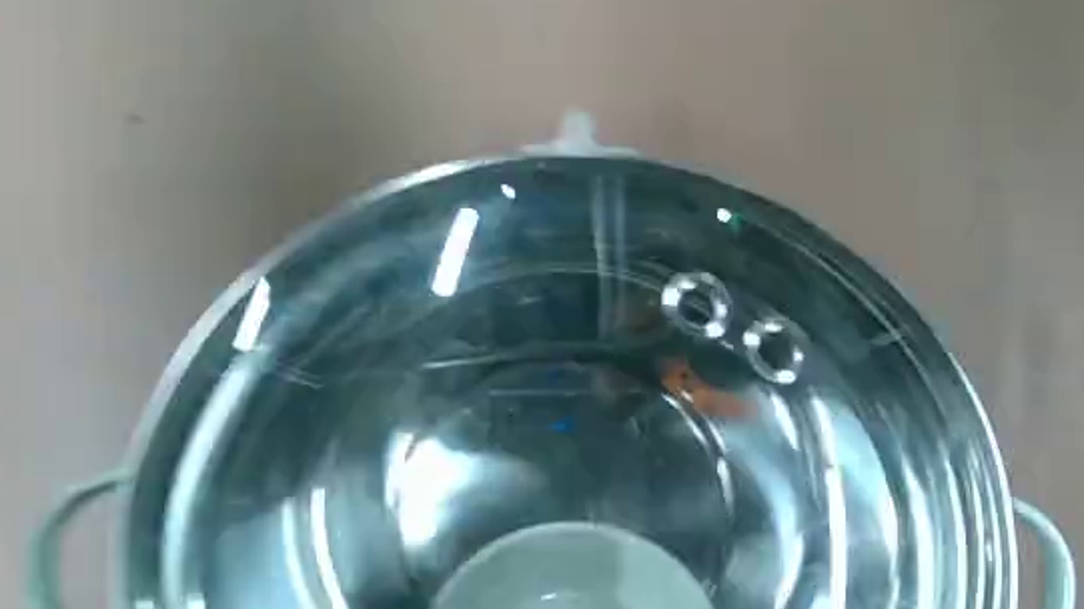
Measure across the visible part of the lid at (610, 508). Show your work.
True span ≈ 24.2 cm
Edge pixels: (129, 506), (1005, 510)
Span in the image = sqrt((1005 - 129)^2 + (510 - 506)^2) = 876 px
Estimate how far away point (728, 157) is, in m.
0.330
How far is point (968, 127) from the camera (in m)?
0.333
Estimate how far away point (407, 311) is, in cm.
23.7
